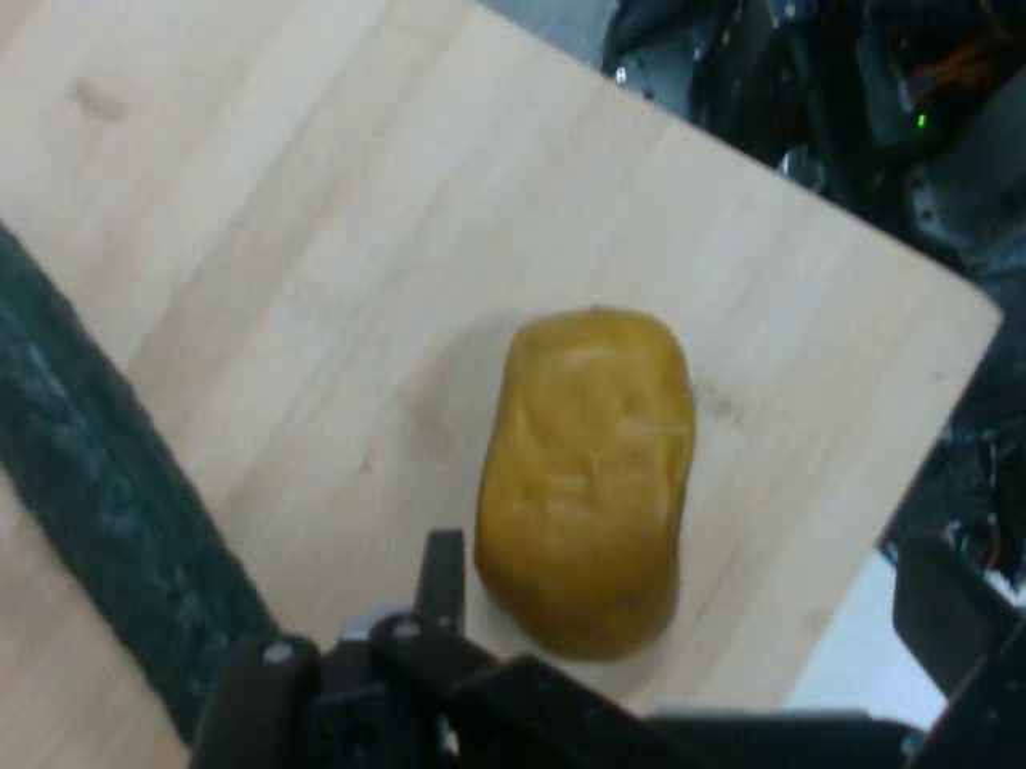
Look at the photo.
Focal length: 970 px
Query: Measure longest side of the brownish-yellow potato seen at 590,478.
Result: About 9.0 centimeters.
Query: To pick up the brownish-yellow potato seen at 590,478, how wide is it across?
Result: About 5.0 centimeters.
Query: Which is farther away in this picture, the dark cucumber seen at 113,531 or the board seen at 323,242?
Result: The board.
